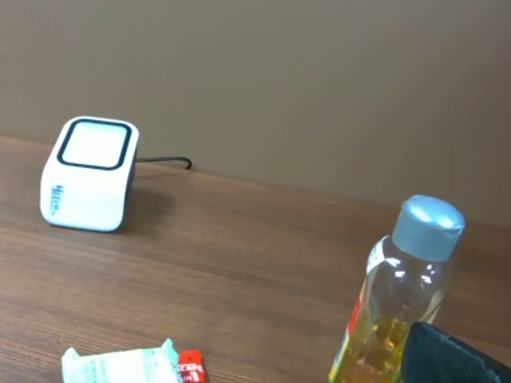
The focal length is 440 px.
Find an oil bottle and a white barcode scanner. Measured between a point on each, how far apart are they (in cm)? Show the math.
Oil bottle: at (407, 282), depth ≈ 23.5 cm
White barcode scanner: at (85, 182), depth ≈ 45.3 cm
Difference in the image plane ≈ 23.2 cm
Depth difference = 45.3 - 23.5 = 21.8 cm
Straight-line distance = √(difference in the image plane² + depth difference²) = √(23.2² + 21.8²) = 31.8 cm
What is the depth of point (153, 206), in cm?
53.6
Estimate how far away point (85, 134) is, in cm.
50.2
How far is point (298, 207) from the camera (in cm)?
57.7
